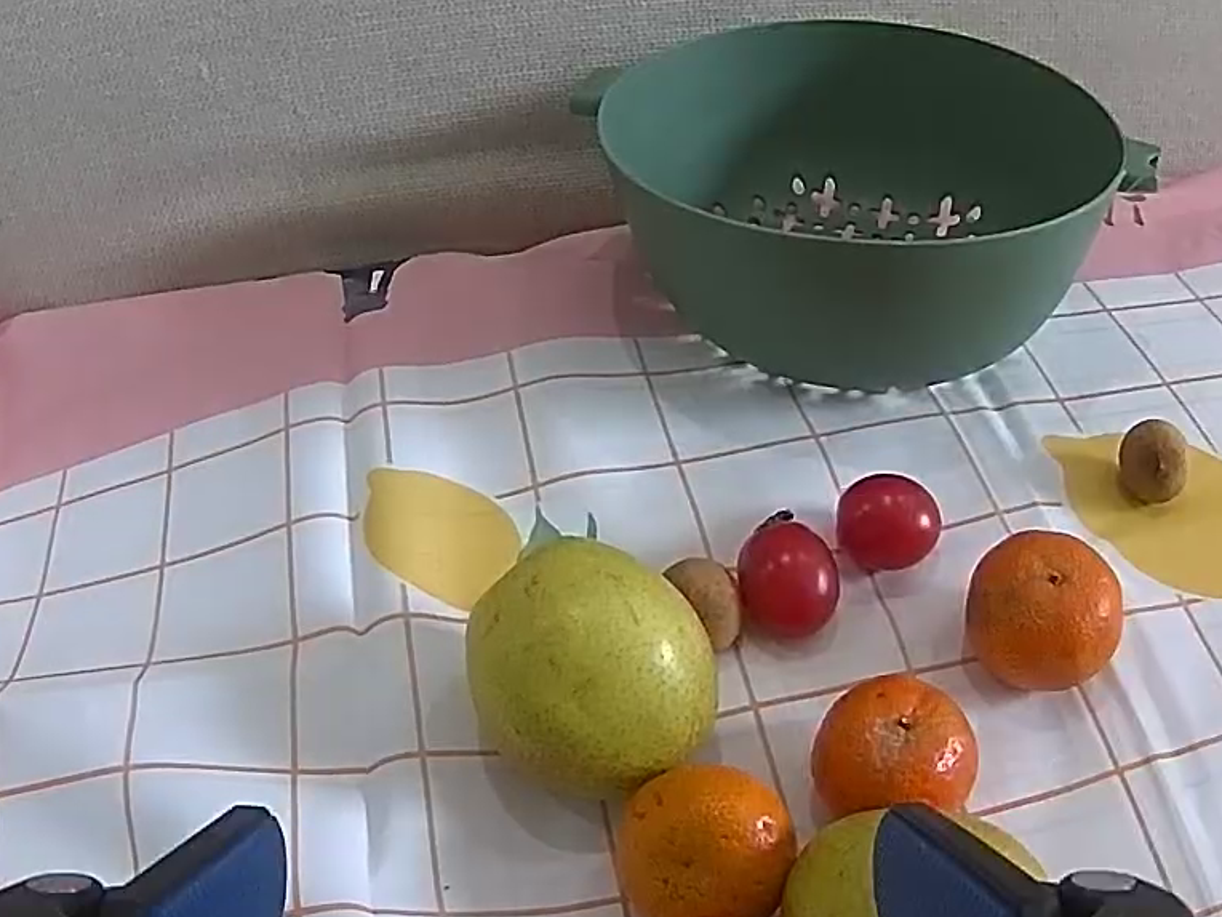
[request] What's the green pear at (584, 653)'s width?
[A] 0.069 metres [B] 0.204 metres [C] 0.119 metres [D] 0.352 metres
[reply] A
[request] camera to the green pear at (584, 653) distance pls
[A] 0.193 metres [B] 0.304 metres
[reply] B
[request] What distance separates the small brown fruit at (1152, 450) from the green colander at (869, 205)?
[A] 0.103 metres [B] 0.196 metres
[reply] B
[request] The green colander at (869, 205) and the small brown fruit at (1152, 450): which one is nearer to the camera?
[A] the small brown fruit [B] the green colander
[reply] A
